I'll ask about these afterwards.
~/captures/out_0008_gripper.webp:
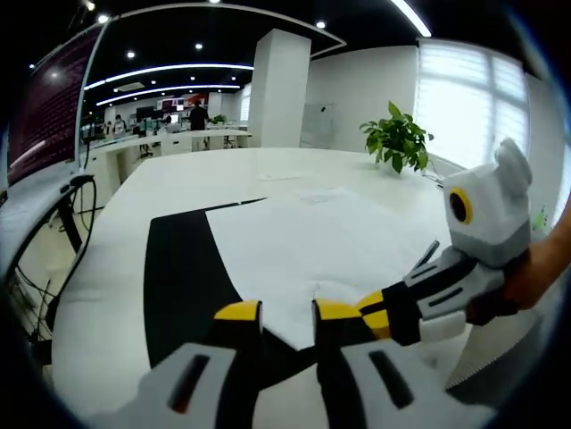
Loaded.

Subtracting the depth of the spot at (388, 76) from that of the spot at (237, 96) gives 4.0 metres.
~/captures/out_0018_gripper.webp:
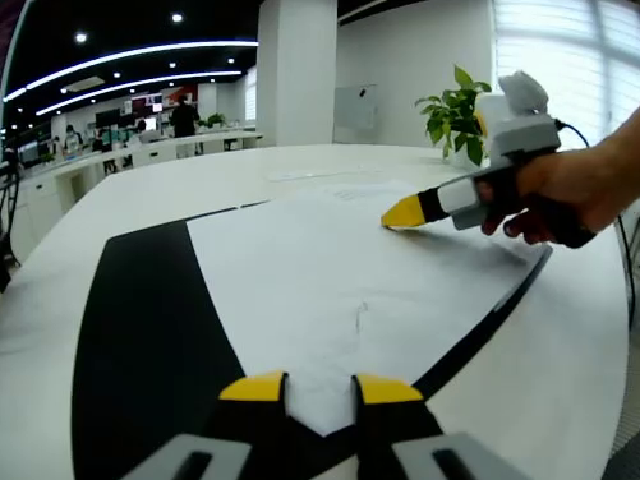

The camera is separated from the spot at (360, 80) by 3.3 metres.
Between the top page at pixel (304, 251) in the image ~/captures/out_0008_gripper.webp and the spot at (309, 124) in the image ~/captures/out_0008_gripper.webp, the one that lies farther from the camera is the spot at (309, 124) in the image ~/captures/out_0008_gripper.webp.
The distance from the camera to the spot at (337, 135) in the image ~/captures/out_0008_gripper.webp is 3.1 metres.
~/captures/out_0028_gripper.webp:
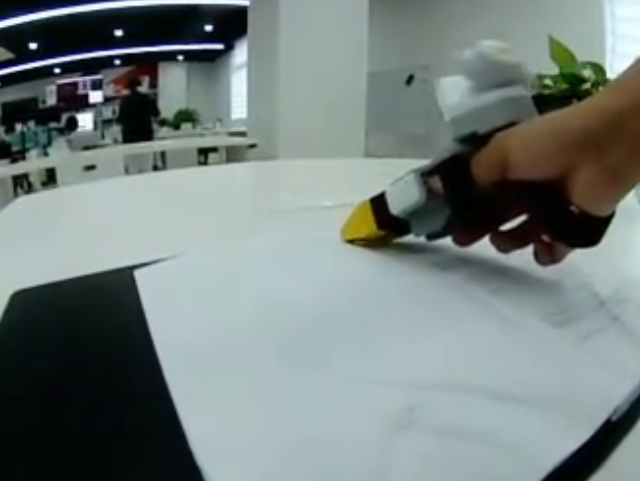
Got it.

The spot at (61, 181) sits 1.9 metres from the camera.
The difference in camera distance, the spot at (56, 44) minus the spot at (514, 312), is 4.8 metres.
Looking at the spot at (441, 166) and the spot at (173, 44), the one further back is the spot at (173, 44).
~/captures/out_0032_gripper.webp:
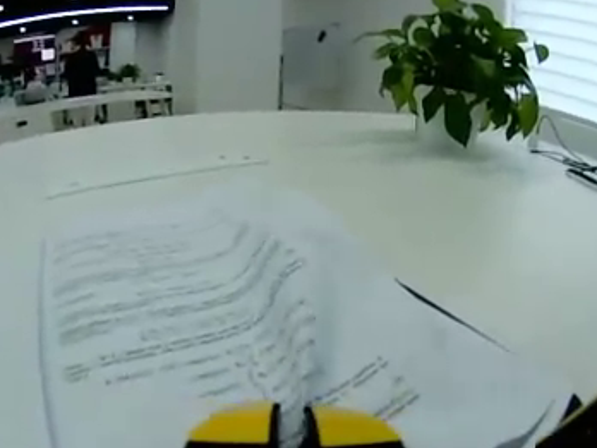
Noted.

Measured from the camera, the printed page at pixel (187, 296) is 0.2 metres away.
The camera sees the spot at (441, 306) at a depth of 0.2 metres.
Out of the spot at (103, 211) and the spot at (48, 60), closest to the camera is the spot at (103, 211).
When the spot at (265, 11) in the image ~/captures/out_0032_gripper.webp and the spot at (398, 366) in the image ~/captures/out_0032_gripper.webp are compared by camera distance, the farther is the spot at (265, 11) in the image ~/captures/out_0032_gripper.webp.
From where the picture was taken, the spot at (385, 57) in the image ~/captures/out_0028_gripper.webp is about 3.8 metres away.
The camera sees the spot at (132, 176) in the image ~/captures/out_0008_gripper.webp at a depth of 0.5 metres.
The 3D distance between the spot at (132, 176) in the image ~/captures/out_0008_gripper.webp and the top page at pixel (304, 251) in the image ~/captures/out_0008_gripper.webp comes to 0.7 metres.
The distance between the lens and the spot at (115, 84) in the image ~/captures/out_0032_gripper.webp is 4.3 metres.
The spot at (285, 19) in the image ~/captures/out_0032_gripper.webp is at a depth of 3.7 metres.
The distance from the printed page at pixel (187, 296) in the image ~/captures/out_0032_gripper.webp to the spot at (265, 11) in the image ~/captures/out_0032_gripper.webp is 2.9 metres.
